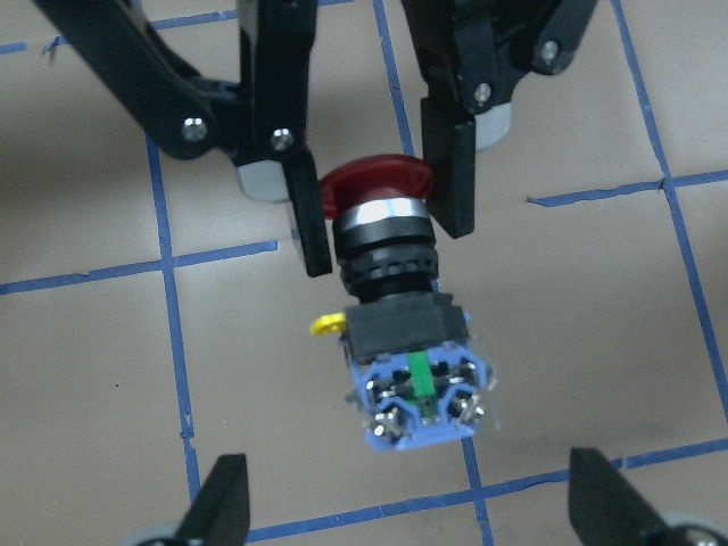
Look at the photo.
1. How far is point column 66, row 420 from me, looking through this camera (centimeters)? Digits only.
46.1
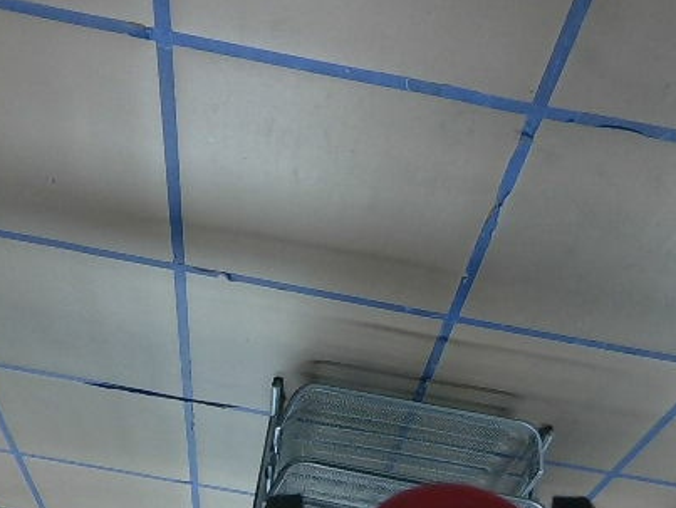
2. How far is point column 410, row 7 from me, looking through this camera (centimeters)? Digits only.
44.8
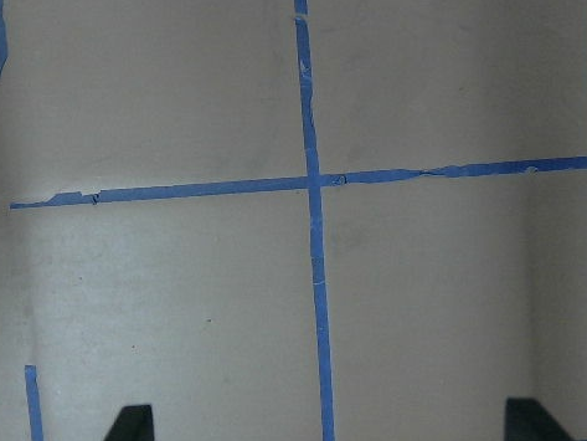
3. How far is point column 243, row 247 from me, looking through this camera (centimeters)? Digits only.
47.6
